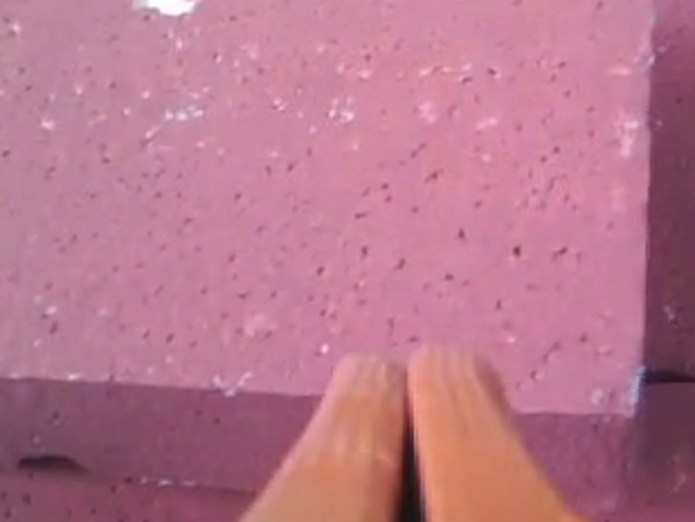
Tell me how far into the scene the spot at pixel (x=284, y=401) sits, measured from the camera. Use meters. 0.206 meters
The spot at pixel (x=329, y=39) to the spot at pixel (x=12, y=439), how far (meters)? 0.110 meters
Kindly provide the distance between the spot at pixel (x=273, y=30) and the spot at pixel (x=19, y=322). Use meters. 0.084 meters
Depth-wise, which is further back, the spot at pixel (x=172, y=457) or the spot at pixel (x=244, y=318)? the spot at pixel (x=172, y=457)
The spot at pixel (x=19, y=322) is how far from the camera (meters)? 0.221 meters
